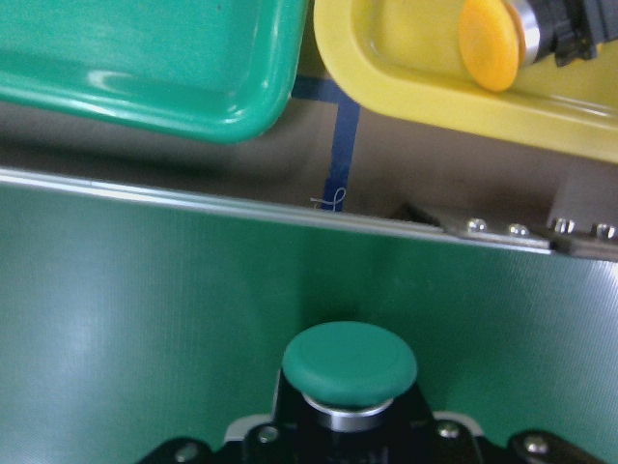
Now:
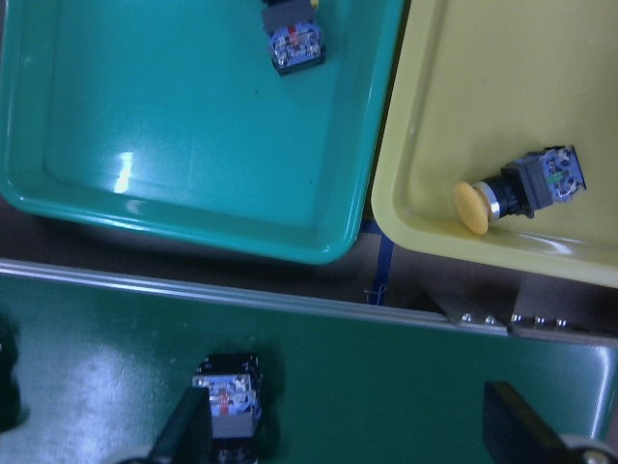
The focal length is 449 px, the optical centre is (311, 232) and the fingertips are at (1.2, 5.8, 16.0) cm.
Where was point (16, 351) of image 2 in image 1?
out of view
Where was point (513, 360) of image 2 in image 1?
[558, 297]
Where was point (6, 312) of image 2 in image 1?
out of view
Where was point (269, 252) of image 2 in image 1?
[141, 119]
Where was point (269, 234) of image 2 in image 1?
[147, 92]
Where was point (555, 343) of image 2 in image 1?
out of view
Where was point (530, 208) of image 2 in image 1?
[591, 38]
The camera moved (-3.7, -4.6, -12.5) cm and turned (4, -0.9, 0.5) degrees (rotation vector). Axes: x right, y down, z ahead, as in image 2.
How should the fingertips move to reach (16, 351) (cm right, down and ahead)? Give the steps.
Same point in image 1: out of view, so can't triangulate
Depth by eye ≈ 27.2 cm
Right of the camera = (x − centre x) × depth ÷ focal length = (16 − 311) × 27.2 ÷ 449 = -17.9 cm
Down from the camera = (y − centre y) × depth ÷ focal length = (351 − 232) × 27.2 ÷ 449 = 7.2 cm
Offset = (right, down, depth) − fingertips = (-17.9, 7.2, 27.2) − (1.2, 5.8, 16.0) = (-19.1, 1.4, 11.2) cm
Between the fingers? no
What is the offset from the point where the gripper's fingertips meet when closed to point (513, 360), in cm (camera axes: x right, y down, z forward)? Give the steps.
Same point in image 1: (558, 297)
Lens distortion: small
Corrected for the turn = (558, 297) rotated by (-4, 0.9, -0.5) degrees = (571, 328)
Shift in x = 571 − 513 = 58 px
Pixels from centre = 571 − 311 = 260 px
Depth = (focal length × move right − pixels from centre × move ahead) ÷ shift = (449 × (-3.7) − 260 × (-12.5)) ÷ 58 = (-1661.3 − (-3250)) ÷ 58 = 1588.7 ÷ 58 = 27.4 cm
Right of the camera = (x − centre x) × depth ÷ focal length = (513 − 311) × 27.4 ÷ 449 = 12.3 cm
Down from the camera = (y − centre y) × depth ÷ focal length = (360 − 232) × 27.4 ÷ 449 = 7.8 cm
Offset = (right, down, depth) − fingertips = (12.3, 7.8, 27.4) − (1.2, 5.8, 16.0) = (11.1, 2.0, 11.4) cm
Between the fingers? no
